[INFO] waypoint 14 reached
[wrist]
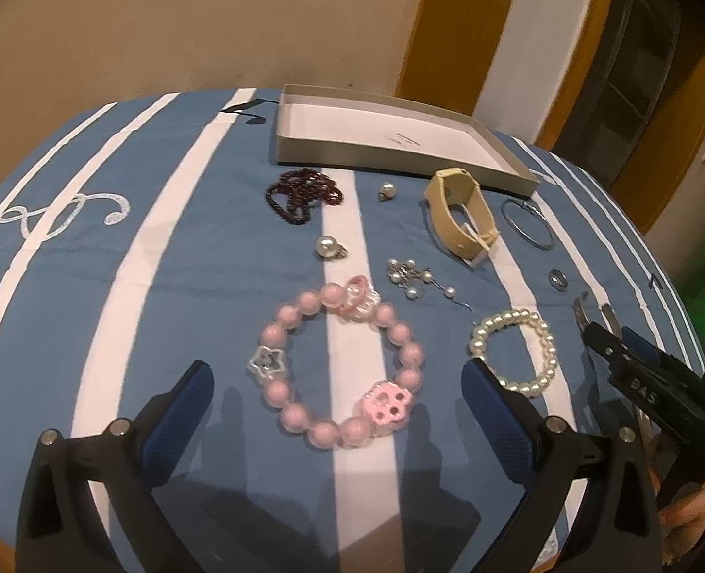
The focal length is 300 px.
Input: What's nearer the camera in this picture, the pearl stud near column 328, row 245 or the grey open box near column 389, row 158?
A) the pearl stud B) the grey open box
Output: A) the pearl stud
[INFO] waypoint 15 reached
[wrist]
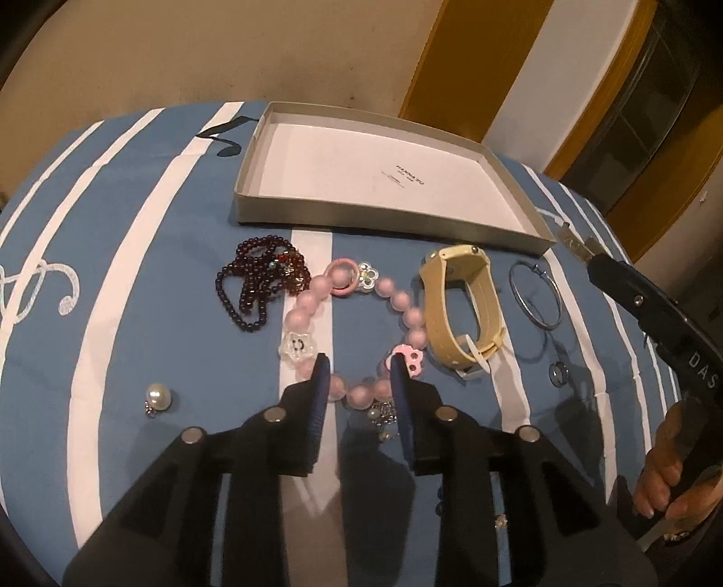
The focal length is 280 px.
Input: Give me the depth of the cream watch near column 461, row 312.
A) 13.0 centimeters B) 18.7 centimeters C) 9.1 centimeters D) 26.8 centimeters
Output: B) 18.7 centimeters
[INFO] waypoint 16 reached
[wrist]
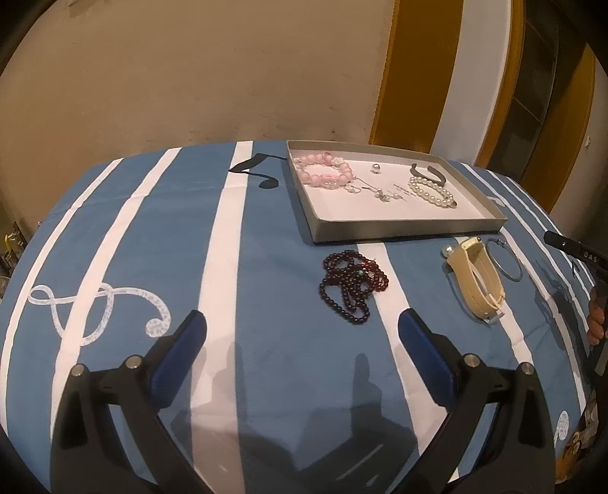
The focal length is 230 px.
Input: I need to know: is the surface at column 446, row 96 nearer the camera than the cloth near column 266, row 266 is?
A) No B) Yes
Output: A) No
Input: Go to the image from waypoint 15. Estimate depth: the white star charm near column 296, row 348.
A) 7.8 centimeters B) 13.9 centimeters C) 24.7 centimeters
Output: B) 13.9 centimeters
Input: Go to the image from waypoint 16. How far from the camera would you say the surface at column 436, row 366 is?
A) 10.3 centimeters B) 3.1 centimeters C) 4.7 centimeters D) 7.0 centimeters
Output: D) 7.0 centimeters
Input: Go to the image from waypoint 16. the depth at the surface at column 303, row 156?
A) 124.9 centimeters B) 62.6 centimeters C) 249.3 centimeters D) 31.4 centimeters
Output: D) 31.4 centimeters
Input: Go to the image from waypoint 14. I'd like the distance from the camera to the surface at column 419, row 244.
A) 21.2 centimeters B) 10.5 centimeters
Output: A) 21.2 centimeters
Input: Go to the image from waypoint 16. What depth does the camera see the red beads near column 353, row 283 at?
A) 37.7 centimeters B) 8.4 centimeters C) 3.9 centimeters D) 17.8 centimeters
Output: D) 17.8 centimeters
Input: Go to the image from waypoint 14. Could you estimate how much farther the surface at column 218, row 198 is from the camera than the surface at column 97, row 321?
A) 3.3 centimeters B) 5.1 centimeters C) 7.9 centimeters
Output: C) 7.9 centimeters
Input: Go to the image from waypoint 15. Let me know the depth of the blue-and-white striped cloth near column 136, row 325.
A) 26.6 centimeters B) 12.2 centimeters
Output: B) 12.2 centimeters
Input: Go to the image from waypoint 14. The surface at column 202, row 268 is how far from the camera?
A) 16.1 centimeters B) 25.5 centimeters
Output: A) 16.1 centimeters
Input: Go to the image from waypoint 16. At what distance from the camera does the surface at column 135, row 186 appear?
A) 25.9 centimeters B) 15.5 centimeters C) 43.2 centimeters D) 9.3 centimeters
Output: A) 25.9 centimeters
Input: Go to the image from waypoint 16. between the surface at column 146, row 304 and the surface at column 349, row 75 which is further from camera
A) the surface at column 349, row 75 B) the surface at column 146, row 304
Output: A) the surface at column 349, row 75
